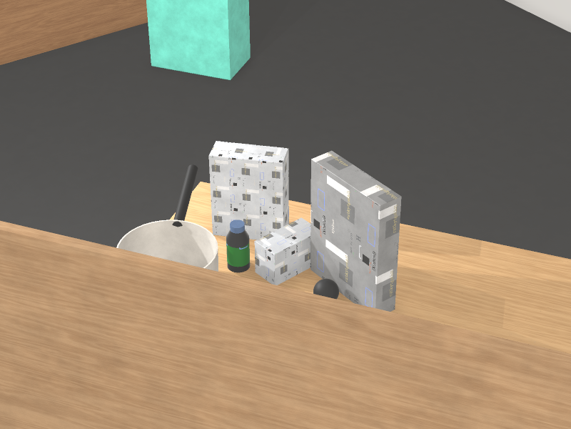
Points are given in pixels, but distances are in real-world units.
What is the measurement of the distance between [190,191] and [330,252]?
0.329 metres

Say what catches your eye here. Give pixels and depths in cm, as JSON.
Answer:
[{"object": "box", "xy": [249, 187], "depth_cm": 249.8}]

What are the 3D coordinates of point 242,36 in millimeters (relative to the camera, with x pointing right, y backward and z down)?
(-184, -5112, -759)

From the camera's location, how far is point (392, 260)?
2295 mm

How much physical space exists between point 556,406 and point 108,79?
379.9cm

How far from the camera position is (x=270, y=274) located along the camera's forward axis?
2.433 m

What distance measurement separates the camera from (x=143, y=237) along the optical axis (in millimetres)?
2430

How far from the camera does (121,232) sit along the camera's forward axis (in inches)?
164.54

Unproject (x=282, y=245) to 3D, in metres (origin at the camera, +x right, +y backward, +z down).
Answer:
(-0.006, -2.416, 0.063)

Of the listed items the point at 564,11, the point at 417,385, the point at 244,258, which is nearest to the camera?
the point at 417,385

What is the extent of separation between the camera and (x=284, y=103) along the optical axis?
4924 mm

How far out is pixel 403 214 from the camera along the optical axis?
4259mm

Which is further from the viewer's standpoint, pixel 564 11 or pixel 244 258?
pixel 564 11

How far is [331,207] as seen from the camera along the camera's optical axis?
2332 mm

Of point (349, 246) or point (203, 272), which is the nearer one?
point (203, 272)

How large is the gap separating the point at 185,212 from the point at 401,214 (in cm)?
190.6

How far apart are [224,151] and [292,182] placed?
195.1cm

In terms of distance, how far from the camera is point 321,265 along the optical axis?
2.440m
